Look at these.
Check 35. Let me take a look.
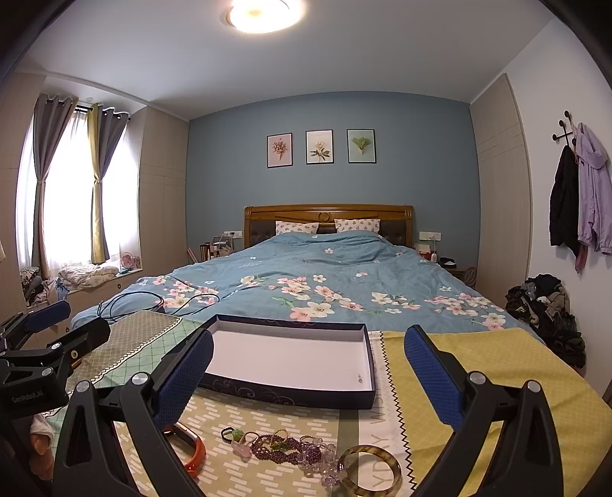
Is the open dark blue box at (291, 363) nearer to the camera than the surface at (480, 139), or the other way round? The open dark blue box at (291, 363).
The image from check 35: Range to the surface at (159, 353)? Around 337 mm.
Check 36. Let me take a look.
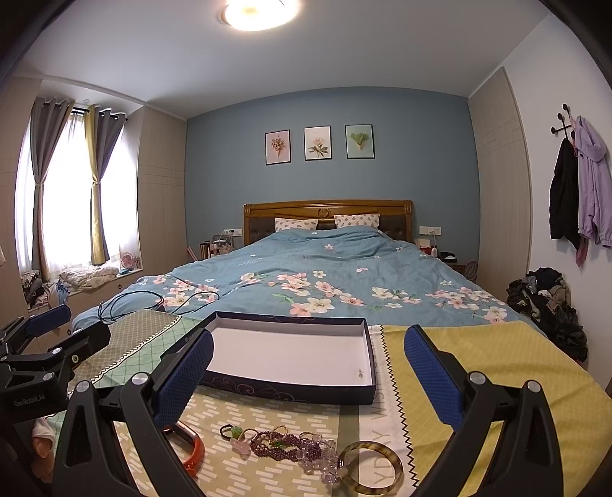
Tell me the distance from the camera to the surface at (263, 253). Around 1729 mm.
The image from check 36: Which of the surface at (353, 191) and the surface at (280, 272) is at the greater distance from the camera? The surface at (353, 191).
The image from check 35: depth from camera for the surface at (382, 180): Around 2263 mm.
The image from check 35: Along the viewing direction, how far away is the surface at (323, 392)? Around 243 mm.
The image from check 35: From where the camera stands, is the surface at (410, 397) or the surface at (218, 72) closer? The surface at (410, 397).
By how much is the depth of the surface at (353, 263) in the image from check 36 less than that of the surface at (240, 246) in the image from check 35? 1316 mm.
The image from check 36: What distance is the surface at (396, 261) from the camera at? Around 1373 mm.
